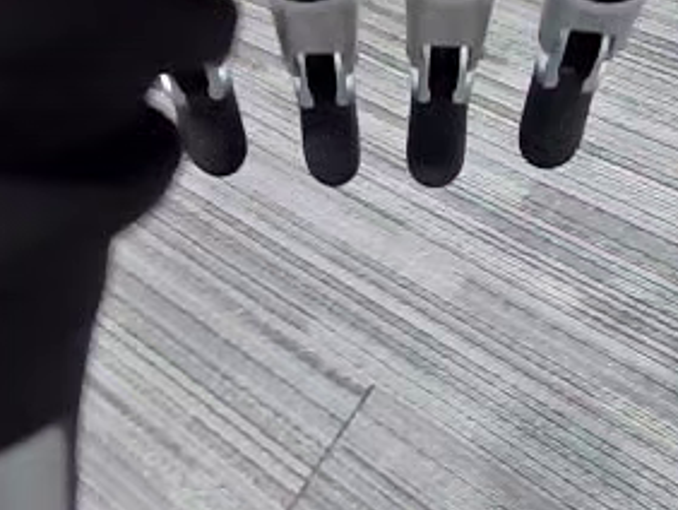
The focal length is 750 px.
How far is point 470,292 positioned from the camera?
0.601 metres

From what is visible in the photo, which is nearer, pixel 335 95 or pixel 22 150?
pixel 22 150

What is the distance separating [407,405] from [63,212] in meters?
0.529

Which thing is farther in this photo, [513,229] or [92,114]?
[513,229]

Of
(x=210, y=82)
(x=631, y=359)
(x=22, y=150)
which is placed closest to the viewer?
(x=22, y=150)

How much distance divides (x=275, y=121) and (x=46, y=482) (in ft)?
2.243

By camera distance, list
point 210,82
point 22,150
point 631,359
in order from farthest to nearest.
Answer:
1. point 631,359
2. point 210,82
3. point 22,150

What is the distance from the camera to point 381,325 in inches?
24.28

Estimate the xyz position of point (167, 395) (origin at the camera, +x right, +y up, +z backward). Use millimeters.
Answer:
(-146, -122, -659)

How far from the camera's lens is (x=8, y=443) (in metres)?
0.081

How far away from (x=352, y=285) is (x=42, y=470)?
0.559m

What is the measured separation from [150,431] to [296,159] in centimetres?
27.7

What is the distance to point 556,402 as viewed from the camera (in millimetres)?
538

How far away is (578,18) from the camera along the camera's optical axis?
0.138m

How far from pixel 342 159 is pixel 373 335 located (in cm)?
42.1

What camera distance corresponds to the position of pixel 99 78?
0.067 meters

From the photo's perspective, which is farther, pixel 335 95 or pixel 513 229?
pixel 513 229

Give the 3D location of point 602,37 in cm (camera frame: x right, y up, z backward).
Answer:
(5.0, 4.1, -14.3)

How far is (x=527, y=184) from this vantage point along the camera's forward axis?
0.623 m

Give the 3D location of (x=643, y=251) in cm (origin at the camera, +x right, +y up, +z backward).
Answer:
(23.5, 0.3, -56.3)

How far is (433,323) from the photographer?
0.600m

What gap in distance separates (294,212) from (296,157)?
5.8cm

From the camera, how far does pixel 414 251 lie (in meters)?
0.635
